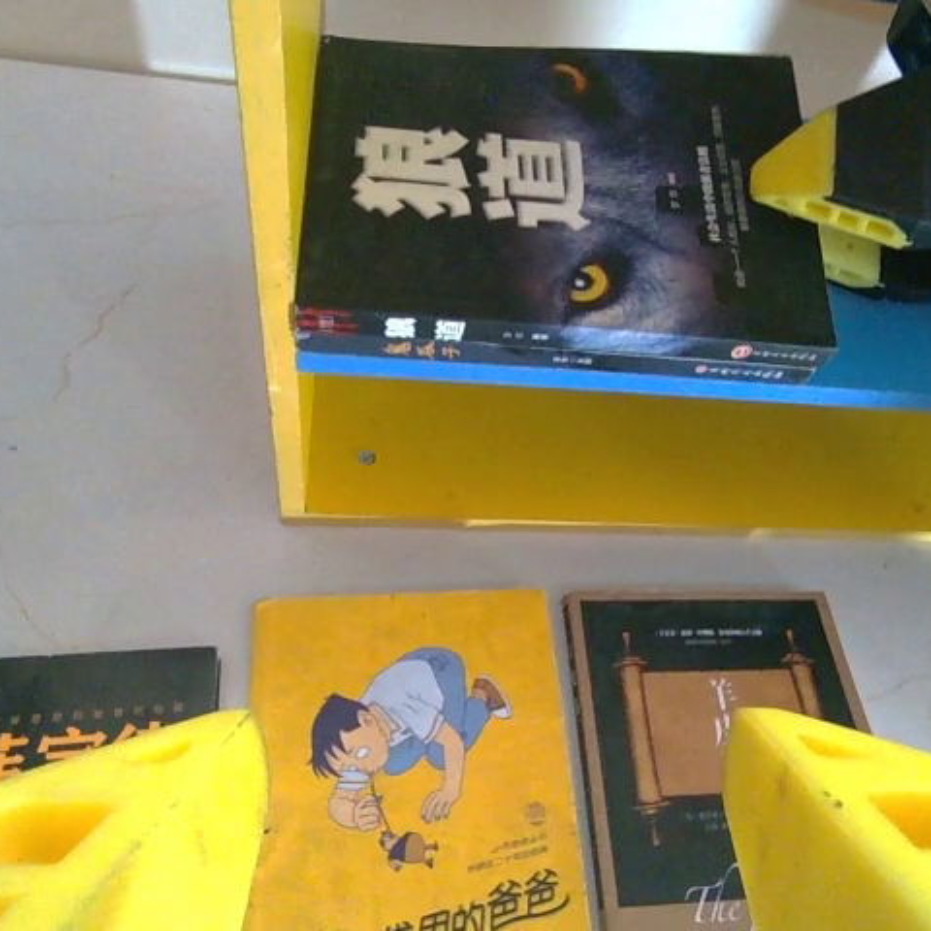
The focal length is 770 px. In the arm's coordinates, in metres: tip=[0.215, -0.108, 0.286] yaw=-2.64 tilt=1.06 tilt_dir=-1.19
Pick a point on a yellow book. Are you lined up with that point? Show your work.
Yellow book: at (406, 747)
Going straight down, the gripper lands at: (369, 906)
Gap right in the image: about 0.011 m
Gap up in the image: about 0.062 m
Image right, in the arm's axes = (cos(yaw), sin(yaw)) = (cos(-2.64), sin(-2.64)) = (-0.877, -0.481)
Image up, in the arm's axes = (-sin(yaw), cos(yaw)) = (0.481, -0.877)
Move = gap right * image right + gap up * image up = 0.011 * (-0.877, -0.481) + 0.062 * (0.481, -0.877) = (0.020, -0.060) m
New position = tip + move = (0.215, -0.108) + (0.020, -0.060) = (0.235, -0.168) m
Length of the move = sqrt(0.020^2 + (-0.060)^2) = 0.063 m
Lined up (within 0.02 m)? 0.063 >= 0.02, so no
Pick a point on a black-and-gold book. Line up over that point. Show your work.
Black-and-gold book: at (37, 728)
Going straight down, the gripper lands at: (369, 906)
Gap right in the image: about -0.143 m
Gap up in the image: about 0.062 m
Image right, in the arm's axes = (cos(yaw), sin(yaw)) = (cos(-2.64), sin(-2.64)) = (-0.877, -0.481)
Image up, in the arm's axes = (-sin(yaw), cos(yaw)) = (0.481, -0.877)
Move = gap right * image right + gap up * image up = -0.143 * (-0.877, -0.481) + 0.062 * (0.481, -0.877) = (0.155, 0.014) m
New position = tip + move = (0.215, -0.108) + (0.155, 0.014) = (0.370, -0.094) m
Length of the move = sqrt(0.155^2 + 0.014^2) = 0.156 m
Lined up before moving (within 0.02 m)? 0.156 >= 0.02, so no
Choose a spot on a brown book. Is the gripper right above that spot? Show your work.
Brown book: at (706, 728)
Going straight down, the gripper lands at: (369, 906)
Gap right in the image: about 0.156 m
Gap up in the image: about 0.076 m
Image right, in the arm's axes = (cos(yaw), sin(yaw)) = (cos(-2.64), sin(-2.64)) = (-0.877, -0.481)
Image up, in the arm's axes = (-sin(yaw), cos(yaw)) = (0.481, -0.877)
Move = gap right * image right + gap up * image up = 0.156 * (-0.877, -0.481) + 0.076 * (0.481, -0.877) = (-0.100, -0.142) m
New position = tip + move = (0.215, -0.108) + (-0.100, -0.142) = (0.115, -0.250) m
Length of the move = sqrt((-0.100)^2 + (-0.142)^2) = 0.174 m
Lined up (within 0.02 m)? 0.174 >= 0.02, so no
